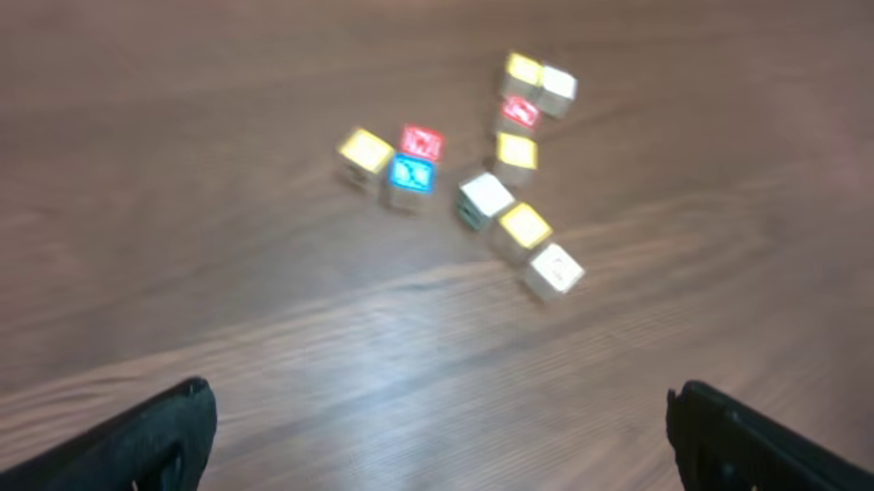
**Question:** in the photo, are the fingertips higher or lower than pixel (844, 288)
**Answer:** lower

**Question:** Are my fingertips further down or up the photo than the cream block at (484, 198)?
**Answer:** down

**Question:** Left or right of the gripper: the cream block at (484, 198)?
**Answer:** right

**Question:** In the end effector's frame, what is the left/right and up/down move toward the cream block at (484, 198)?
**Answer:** right by 36 mm and down by 47 mm

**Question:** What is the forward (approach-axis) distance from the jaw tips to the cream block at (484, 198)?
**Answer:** 258 mm

